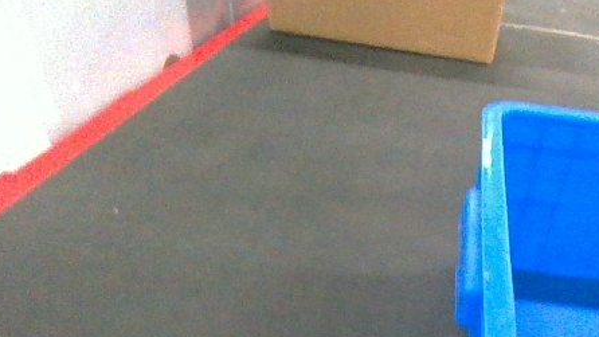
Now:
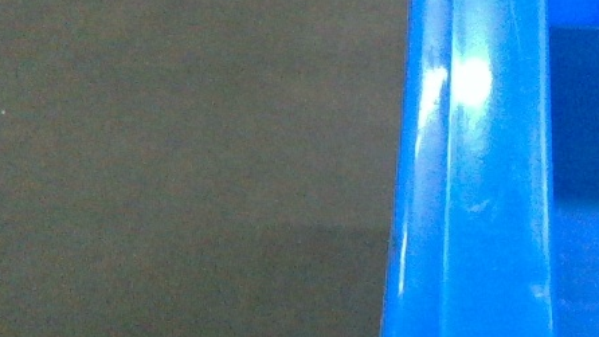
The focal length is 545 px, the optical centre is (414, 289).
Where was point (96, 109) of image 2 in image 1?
[189, 216]
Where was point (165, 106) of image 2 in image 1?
[246, 219]
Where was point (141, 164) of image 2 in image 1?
[225, 258]
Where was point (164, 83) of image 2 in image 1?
[245, 203]
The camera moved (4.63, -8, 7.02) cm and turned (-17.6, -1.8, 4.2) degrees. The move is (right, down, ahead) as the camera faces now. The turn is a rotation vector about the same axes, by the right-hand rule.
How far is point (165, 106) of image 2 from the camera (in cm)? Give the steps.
In image 1: (246, 219)
Lens distortion: small
Without the rotation = (246, 219) rotated by (17.6, 1.8, -4.2) degrees = (239, 51)
Disparity in x = 239 − 165 = 74 px
Pixels from centre = 239 − 414 = -175 px
Depth = (focal length × move right − pixels from centre × move ahead) / disparity = (545 × 4.63 − (-175) × 7.02) / 74 = (2523.35 − (-1228.5)) / 74 = 3751.85 / 74 = 50.7 cm
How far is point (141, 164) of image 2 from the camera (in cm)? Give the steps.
In image 1: (225, 258)
Lens distortion: small
Without the rotation = (225, 258) rotated by (17.6, 1.8, -4.2) degrees = (225, 97)
Disparity in x = 225 − 141 = 84 px
Pixels from centre = 225 − 414 = -189 px
Depth = (focal length × move right − pixels from centre × move ahead) / disparity = (545 × 4.63 − (-189) × 7.02) / 84 = (2523.35 − (-1326.78)) / 84 = 3850.13 / 84 = 45.8 cm
